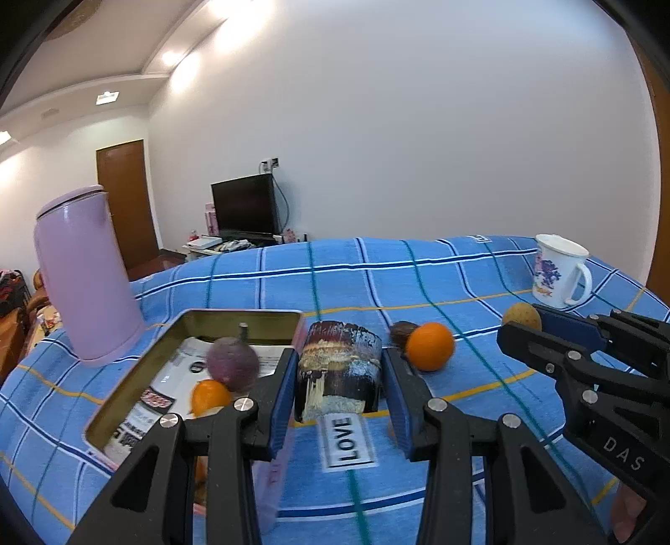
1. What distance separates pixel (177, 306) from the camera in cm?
34 cm, roughly.
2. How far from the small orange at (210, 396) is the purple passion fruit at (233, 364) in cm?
I get 3 cm.
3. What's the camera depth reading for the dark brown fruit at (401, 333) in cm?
Around 25 cm.
